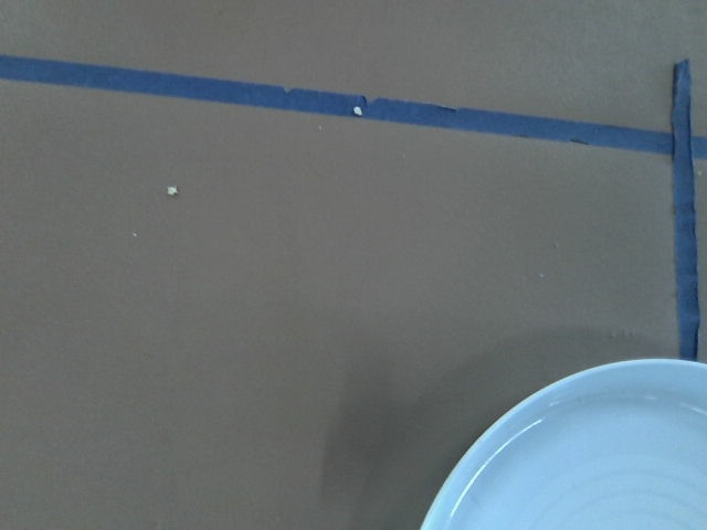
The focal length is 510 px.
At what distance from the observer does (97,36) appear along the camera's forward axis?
0.20m

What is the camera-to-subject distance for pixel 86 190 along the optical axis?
190 mm

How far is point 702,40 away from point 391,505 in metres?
0.24

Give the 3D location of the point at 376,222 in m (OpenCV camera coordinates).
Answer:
(0.009, -0.018, 0.199)

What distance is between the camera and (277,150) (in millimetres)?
200

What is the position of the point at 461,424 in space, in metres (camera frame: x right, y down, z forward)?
(0.040, 0.058, 0.191)

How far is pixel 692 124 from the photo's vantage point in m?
0.22

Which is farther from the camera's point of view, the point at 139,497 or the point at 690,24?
the point at 690,24

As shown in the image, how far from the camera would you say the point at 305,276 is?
19.4 cm

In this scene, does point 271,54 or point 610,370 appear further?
point 271,54

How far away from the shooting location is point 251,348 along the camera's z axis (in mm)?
188

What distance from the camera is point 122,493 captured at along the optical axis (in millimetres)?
176

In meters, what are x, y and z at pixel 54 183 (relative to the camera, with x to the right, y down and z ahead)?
(-0.111, -0.031, 0.189)

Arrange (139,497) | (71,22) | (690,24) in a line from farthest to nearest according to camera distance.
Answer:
(690,24), (71,22), (139,497)

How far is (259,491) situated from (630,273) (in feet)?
0.54

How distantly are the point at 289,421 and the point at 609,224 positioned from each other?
0.15 metres

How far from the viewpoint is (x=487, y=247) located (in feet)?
0.66

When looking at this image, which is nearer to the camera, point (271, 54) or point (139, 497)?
point (139, 497)

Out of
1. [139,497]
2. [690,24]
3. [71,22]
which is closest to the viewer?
[139,497]

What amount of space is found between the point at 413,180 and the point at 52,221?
136mm

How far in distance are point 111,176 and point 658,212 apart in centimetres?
21.8

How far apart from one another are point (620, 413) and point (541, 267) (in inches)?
2.37

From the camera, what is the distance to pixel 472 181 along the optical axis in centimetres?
20.6
